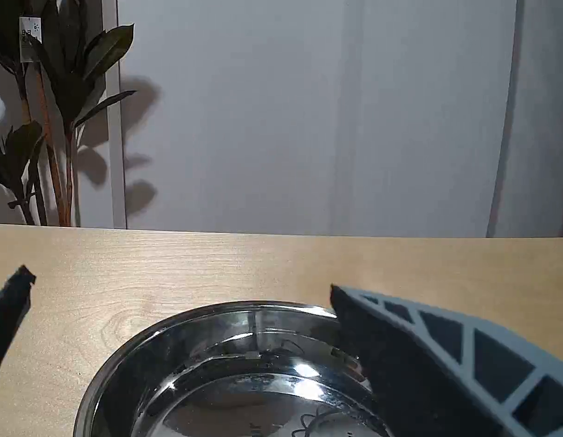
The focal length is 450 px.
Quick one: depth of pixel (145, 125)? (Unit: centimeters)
157.0 centimeters.
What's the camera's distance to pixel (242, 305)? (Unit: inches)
12.2 inches.
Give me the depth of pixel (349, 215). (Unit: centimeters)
157.6 centimeters.
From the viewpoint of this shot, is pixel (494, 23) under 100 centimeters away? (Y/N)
N.
